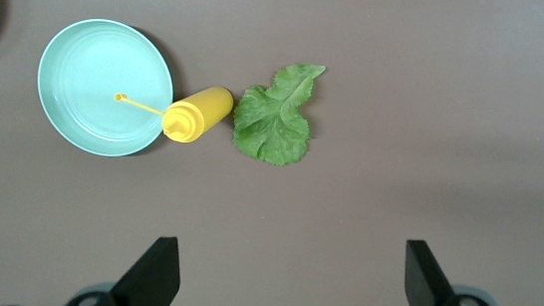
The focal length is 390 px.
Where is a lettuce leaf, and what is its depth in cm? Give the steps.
Location: (271, 127)
Opposite edges: (263, 160), (285, 67)
Size in pixels = sqrt((285 - 263)^2 + (160 - 67)^2) = 96 px
Physical size: about 14.1 cm
Depth = focal length * physical size / size in pixels = 390 * 14.1 / 96 = 57.3 cm
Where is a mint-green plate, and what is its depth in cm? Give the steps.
Location: (98, 59)
Opposite edges: (81, 148), (126, 26)
Size in pixels = sqrt((126 - 81)^2 + (148 - 26)^2) = 130 px
Physical size: about 19.4 cm
Depth = focal length * physical size / size in pixels = 390 * 19.4 / 130 = 58.2 cm
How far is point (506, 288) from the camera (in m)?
0.60
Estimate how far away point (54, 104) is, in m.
0.56
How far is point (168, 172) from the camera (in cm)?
59.4
